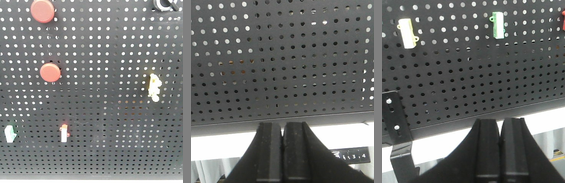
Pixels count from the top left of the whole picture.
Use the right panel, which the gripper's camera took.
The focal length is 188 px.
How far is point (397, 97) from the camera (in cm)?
28.9
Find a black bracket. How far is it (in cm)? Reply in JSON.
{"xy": [395, 126], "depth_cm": 30.1}
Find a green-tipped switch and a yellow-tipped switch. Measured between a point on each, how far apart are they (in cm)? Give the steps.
Green-tipped switch: at (498, 25), depth ≈ 27.8 cm
Yellow-tipped switch: at (408, 33), depth ≈ 25.4 cm
Gap across the image ≈ 12.2 cm
Depth gap = 27.8 − 25.4 = 2.4 cm
Distance = √(gap across the image² + depth gap²) = √(12.2² + 2.4²) = 12.4 cm
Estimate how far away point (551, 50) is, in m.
0.337
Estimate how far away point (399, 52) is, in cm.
27.0
